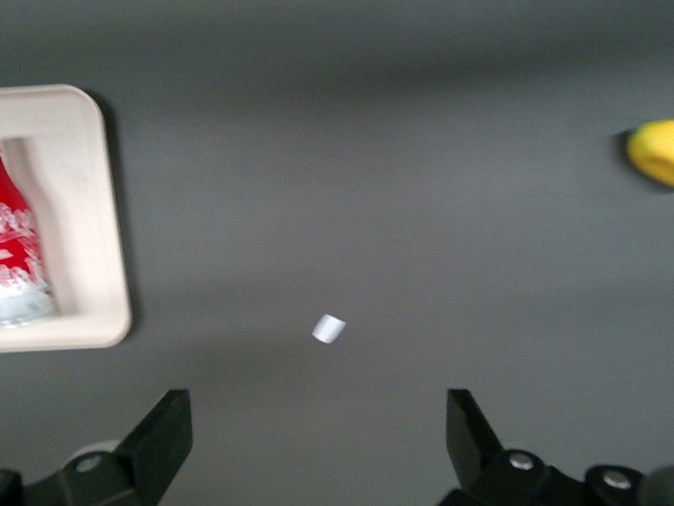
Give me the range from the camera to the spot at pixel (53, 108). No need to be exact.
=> Around 44cm
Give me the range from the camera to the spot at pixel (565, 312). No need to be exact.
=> Around 46cm
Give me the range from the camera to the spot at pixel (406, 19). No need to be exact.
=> Around 42cm
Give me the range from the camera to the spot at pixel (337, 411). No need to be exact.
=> Around 48cm
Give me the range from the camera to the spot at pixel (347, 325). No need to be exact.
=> Around 46cm
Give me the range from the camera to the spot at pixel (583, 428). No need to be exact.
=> Around 48cm
